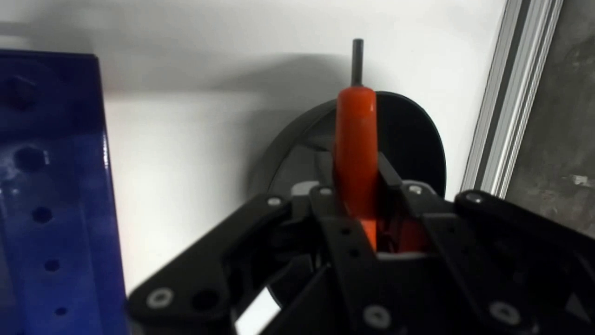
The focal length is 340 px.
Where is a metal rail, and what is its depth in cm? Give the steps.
Location: (506, 93)
Endpoints: (485, 87), (533, 101)
Apparent size = √((533 - 485)² + (101 - 87)²) = 50 px
Real size ≈ 6.5 cm
Depth = focal length × real size / apparent size = 340 × 6.5 / 50 = 44.2 cm
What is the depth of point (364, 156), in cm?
14.7
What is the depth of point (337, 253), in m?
0.088
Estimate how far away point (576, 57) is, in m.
0.405
